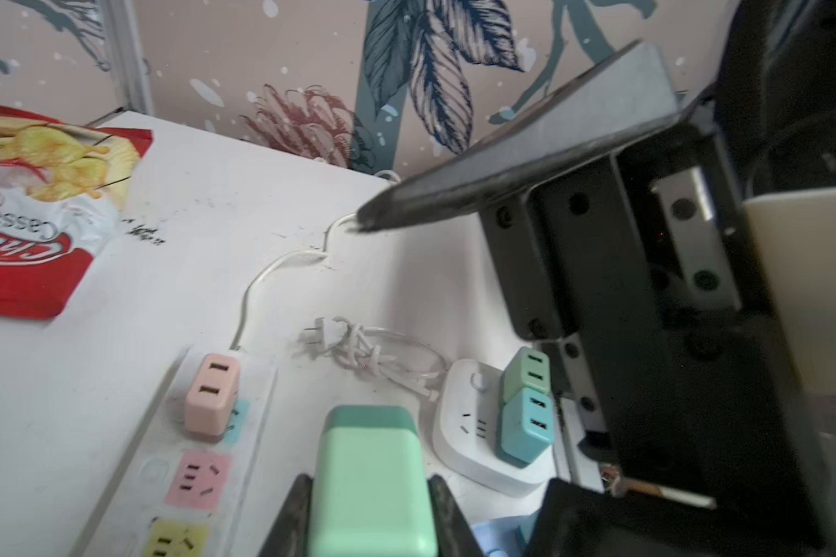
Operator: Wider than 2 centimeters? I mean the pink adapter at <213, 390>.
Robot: yes
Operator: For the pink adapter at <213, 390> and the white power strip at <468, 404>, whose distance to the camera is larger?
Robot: the white power strip
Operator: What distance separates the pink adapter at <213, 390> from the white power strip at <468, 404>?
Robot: about 21.4 centimeters
